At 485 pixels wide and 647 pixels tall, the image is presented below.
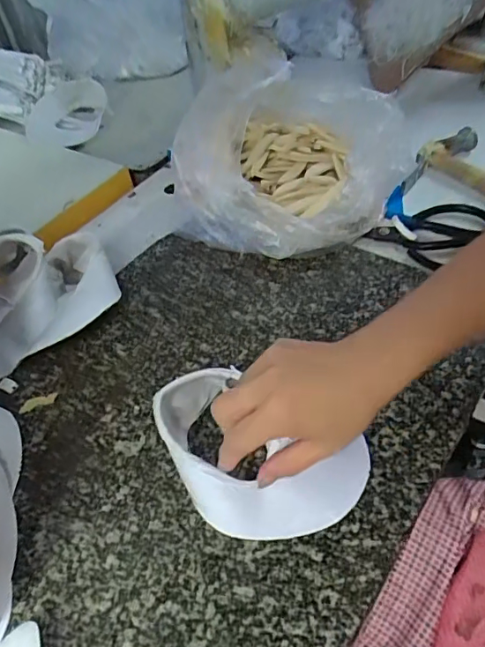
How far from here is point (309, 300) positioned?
1.641ft

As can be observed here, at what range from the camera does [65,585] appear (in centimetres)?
34.6

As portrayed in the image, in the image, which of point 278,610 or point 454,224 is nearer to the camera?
point 278,610

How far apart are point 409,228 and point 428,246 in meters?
0.031

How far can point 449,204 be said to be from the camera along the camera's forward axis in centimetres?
58.0

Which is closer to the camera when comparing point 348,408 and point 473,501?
point 348,408

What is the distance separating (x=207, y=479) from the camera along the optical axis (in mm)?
349

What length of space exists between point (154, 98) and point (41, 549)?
0.745m

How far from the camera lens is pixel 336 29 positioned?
0.833 metres

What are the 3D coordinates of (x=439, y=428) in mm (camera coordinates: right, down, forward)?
(154, 83, 394)

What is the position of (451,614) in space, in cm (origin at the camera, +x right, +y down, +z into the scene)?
(17.1, 23.9, 41.2)

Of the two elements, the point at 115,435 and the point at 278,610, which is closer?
the point at 278,610

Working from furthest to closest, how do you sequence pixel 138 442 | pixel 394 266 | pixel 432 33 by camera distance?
1. pixel 432 33
2. pixel 394 266
3. pixel 138 442

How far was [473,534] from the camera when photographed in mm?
443

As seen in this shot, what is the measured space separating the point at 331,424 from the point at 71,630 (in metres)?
0.217

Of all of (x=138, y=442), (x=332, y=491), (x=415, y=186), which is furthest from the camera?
(x=415, y=186)

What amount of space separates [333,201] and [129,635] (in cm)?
42.3

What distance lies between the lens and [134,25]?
869 mm

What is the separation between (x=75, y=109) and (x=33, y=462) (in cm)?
71.8

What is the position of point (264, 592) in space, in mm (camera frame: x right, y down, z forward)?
(14, 176, 330)

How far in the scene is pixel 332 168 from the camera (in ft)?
1.857

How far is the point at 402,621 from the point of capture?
430 mm

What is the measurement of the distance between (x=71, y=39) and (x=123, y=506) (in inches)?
36.70
